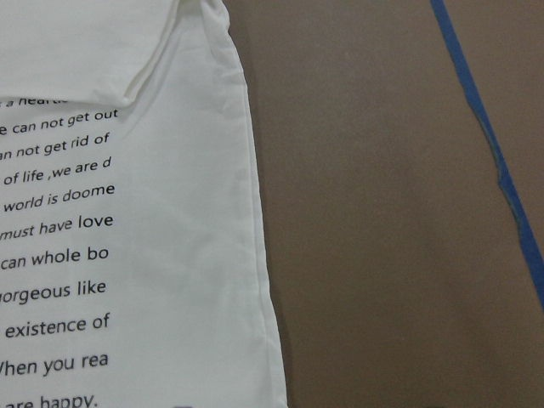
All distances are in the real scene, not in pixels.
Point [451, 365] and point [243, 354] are 11.8cm apart.
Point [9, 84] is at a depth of 32.0cm.
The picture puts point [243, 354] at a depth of 23.1cm.
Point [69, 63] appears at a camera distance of 32.0cm.
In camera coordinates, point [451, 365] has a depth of 21.9cm.
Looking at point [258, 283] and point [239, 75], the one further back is point [239, 75].
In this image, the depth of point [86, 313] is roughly 25.0cm.
